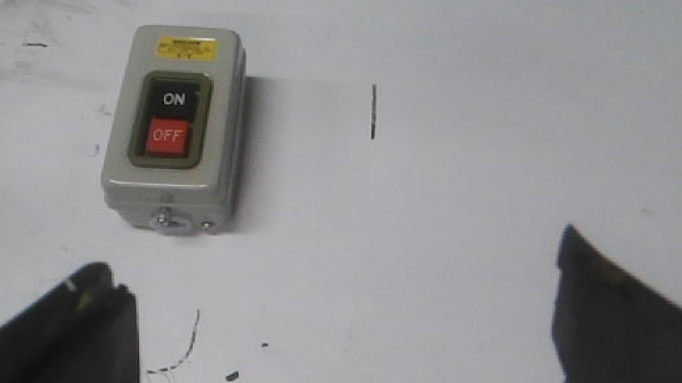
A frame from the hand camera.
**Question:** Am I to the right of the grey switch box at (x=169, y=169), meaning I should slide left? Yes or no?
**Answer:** yes

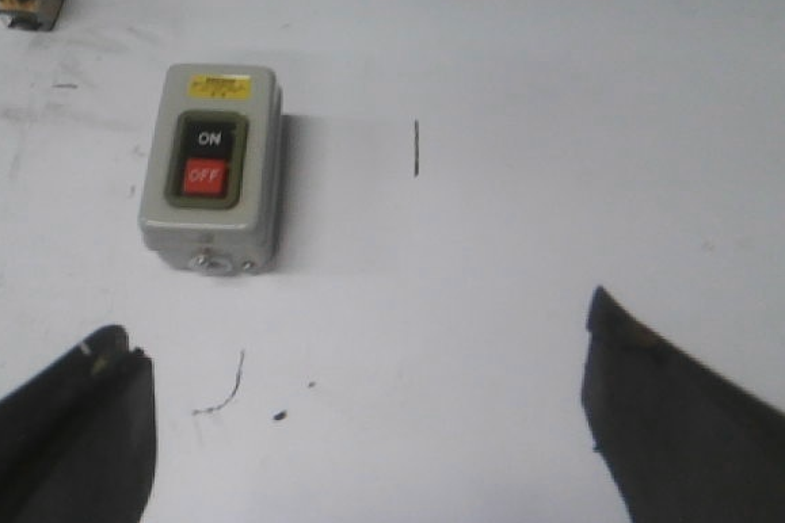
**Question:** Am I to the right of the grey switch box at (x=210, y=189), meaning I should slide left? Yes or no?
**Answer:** yes

